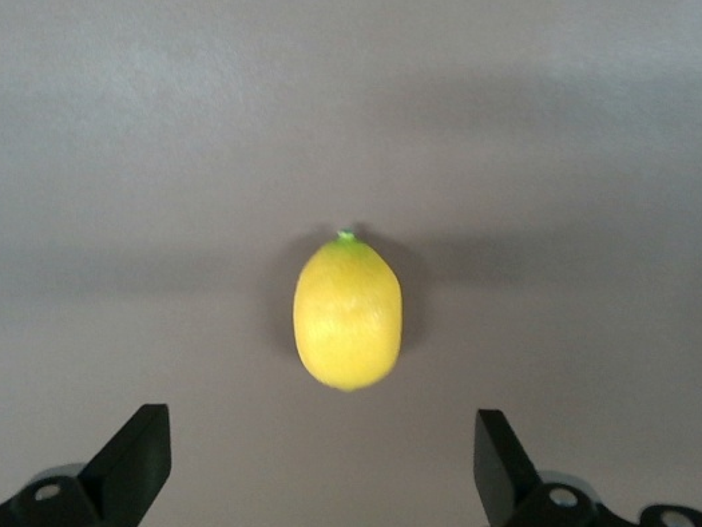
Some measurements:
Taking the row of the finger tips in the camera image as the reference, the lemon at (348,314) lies above it.
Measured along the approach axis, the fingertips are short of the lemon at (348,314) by 11.2 centimetres.
